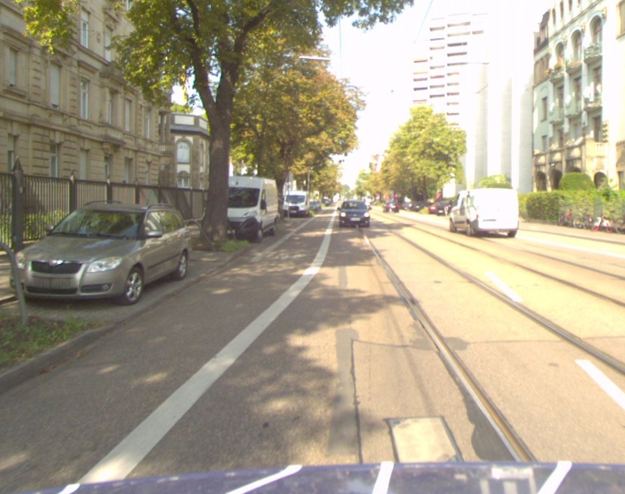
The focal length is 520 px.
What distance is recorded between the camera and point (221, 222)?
16442 mm

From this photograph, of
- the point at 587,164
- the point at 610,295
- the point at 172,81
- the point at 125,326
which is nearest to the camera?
the point at 125,326

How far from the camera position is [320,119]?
104 ft

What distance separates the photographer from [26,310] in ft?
27.9

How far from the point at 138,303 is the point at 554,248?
44.2 feet

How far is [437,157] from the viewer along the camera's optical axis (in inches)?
2388

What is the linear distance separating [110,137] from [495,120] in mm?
44663

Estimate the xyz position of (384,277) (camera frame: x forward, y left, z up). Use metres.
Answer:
(11.03, -1.59, -0.63)

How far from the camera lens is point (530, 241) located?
1936 cm

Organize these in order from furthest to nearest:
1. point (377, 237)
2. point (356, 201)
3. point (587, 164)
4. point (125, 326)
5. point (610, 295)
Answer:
1. point (587, 164)
2. point (356, 201)
3. point (377, 237)
4. point (610, 295)
5. point (125, 326)

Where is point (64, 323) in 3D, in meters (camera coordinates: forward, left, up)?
(8.00, 3.34, -1.02)

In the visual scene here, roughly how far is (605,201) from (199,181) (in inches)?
1486

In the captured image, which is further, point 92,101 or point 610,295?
point 92,101

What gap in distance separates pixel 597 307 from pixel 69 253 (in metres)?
7.87

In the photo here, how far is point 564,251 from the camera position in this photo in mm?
15562

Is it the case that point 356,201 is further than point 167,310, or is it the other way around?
point 356,201

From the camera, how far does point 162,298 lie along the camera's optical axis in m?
9.76

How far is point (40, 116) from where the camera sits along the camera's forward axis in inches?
1013

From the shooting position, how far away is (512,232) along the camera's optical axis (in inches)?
744

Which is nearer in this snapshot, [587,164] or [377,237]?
[377,237]

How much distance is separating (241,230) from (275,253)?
2.19 meters

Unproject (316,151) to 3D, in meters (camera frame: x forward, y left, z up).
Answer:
(60.88, -0.96, 11.23)

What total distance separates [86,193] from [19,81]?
10.1m
